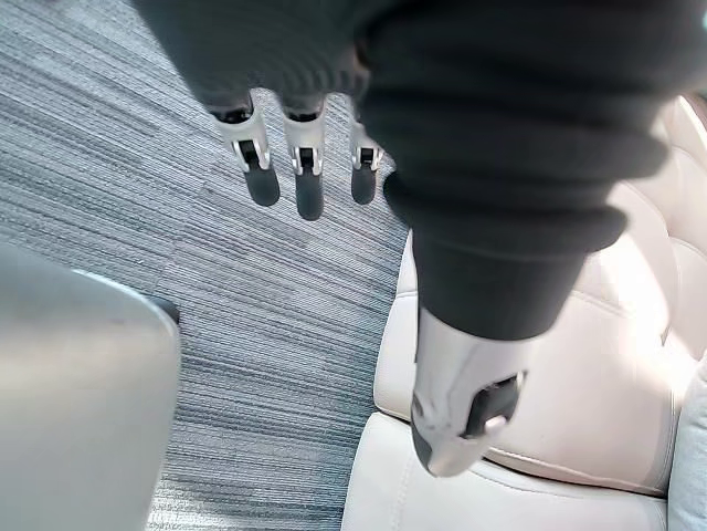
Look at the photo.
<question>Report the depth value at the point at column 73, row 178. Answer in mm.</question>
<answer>472 millimeters</answer>
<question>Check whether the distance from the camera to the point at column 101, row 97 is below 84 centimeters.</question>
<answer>Yes</answer>
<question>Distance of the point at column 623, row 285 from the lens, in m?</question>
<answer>0.417 meters</answer>
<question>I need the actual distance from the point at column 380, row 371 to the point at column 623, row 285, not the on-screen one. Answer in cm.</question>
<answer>38.6 centimeters</answer>
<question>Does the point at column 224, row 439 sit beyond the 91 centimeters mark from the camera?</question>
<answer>No</answer>
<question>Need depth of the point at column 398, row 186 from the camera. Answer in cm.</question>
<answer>6.9 centimeters</answer>
